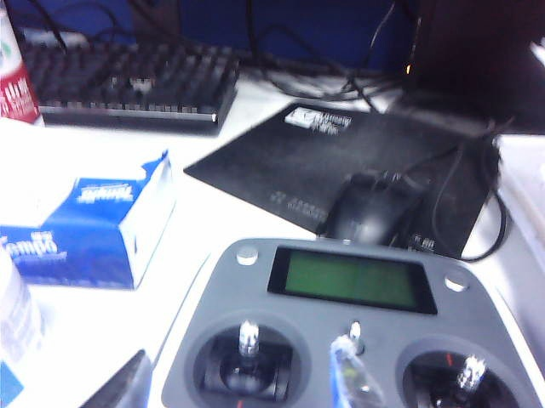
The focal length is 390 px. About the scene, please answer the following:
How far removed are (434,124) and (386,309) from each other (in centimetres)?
31.7

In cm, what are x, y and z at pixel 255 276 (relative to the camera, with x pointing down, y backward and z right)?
(4.0, -20.9, -1.2)

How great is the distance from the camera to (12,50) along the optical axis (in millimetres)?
324

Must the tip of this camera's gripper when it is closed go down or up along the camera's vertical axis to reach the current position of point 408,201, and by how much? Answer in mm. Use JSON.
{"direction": "up", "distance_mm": 38}

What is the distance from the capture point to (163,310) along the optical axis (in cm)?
24.7

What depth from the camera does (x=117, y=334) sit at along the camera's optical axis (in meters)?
0.233

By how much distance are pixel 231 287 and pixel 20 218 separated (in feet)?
0.429

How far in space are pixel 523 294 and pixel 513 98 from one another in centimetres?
23.4

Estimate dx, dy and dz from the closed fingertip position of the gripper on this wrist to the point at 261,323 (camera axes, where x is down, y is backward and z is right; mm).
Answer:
(19, -86, 2)

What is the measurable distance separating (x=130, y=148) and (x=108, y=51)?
0.861 feet

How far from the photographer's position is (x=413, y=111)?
0.471 m

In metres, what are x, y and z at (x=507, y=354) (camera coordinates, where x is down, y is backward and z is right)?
(0.068, -0.173, 0.102)

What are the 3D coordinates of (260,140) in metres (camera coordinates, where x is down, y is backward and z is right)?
(-0.067, -0.418, -0.019)

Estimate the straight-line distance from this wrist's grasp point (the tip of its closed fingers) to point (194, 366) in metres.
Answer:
0.078

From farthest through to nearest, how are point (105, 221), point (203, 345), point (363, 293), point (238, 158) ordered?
1. point (238, 158)
2. point (105, 221)
3. point (363, 293)
4. point (203, 345)

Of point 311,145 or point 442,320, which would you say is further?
point 311,145

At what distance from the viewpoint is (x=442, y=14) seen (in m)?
0.384

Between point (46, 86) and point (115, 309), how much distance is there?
30.2 centimetres

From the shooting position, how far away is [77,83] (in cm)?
42.5

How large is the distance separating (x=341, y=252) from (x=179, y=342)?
106 mm

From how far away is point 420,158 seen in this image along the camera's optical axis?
390 mm

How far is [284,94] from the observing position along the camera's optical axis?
0.516 metres

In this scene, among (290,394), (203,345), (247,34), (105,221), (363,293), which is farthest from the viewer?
(247,34)

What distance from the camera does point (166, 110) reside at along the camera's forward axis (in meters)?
0.403

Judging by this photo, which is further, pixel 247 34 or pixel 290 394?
pixel 247 34

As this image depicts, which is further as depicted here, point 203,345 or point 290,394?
point 203,345

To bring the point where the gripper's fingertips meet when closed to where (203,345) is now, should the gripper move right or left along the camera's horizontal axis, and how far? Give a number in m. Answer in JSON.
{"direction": "left", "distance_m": 0.024}
